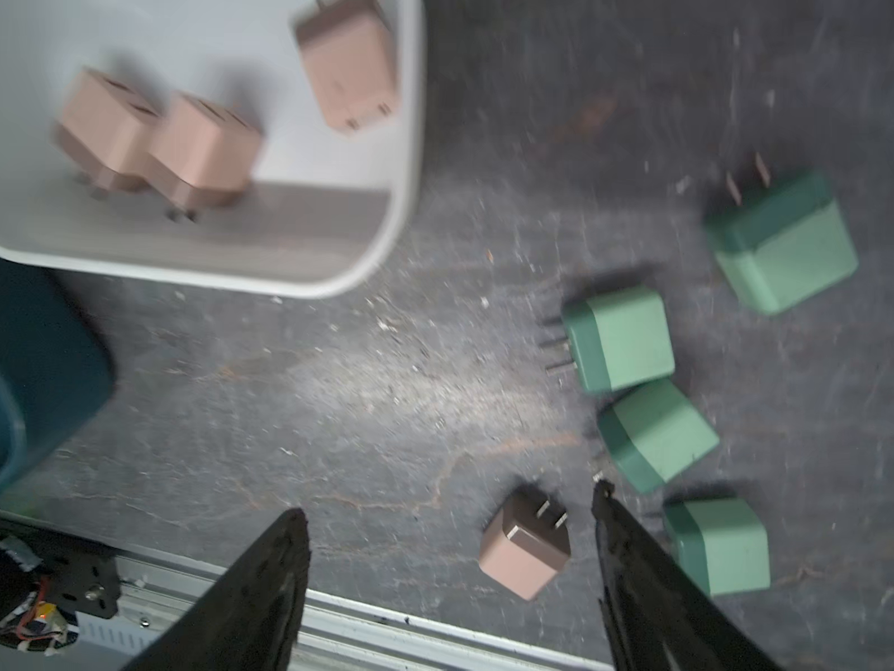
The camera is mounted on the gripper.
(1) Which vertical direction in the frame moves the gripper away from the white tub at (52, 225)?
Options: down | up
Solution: down
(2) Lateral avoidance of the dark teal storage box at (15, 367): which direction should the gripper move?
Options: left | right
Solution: right
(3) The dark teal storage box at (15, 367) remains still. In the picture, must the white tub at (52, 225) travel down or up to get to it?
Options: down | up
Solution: down
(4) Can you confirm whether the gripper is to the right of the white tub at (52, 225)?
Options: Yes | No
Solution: Yes
